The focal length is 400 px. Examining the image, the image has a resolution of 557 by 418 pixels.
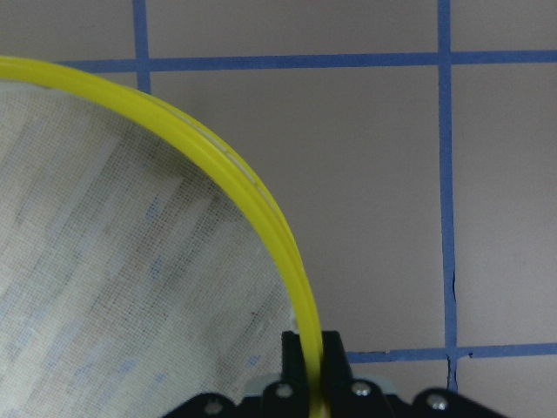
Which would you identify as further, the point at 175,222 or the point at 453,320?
the point at 453,320

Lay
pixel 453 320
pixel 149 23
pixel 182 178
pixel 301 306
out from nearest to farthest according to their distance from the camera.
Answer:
pixel 301 306 → pixel 182 178 → pixel 149 23 → pixel 453 320

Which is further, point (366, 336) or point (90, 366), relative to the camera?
point (366, 336)

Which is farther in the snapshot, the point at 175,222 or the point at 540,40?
the point at 540,40

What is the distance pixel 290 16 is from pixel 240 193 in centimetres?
23.2

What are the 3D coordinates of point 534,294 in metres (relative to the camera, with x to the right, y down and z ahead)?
(0.205, 0.072, 0.328)

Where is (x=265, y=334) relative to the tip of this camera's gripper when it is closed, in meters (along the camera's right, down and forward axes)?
(-0.019, -0.007, 0.006)

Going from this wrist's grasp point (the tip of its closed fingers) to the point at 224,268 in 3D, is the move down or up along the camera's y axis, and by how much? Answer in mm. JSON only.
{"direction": "up", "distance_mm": 35}

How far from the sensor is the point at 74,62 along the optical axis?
0.309 m

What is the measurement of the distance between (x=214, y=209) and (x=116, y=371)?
3.34 inches

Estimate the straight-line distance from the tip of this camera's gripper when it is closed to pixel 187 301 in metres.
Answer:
0.056

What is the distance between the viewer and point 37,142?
15.2 centimetres

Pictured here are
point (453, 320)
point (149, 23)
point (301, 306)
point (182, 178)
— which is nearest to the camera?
point (301, 306)

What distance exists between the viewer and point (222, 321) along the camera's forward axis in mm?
169

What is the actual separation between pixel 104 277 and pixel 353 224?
20.3cm

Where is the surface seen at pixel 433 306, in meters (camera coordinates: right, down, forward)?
(0.122, 0.082, 0.327)

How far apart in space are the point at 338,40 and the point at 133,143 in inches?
8.47

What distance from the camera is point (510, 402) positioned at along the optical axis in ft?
1.092

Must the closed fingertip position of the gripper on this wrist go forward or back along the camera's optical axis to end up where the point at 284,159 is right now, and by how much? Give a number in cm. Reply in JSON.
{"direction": "forward", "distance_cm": 15.7}

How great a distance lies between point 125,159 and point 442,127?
0.251m

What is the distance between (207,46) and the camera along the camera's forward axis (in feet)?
1.016

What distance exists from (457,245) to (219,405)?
270 millimetres

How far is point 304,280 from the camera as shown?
0.134 meters

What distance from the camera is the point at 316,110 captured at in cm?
31.4

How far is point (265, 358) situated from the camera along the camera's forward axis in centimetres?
16.8

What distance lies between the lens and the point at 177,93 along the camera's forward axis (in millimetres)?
312

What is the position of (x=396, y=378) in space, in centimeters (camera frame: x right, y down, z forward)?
(9.2, 14.1, 33.0)
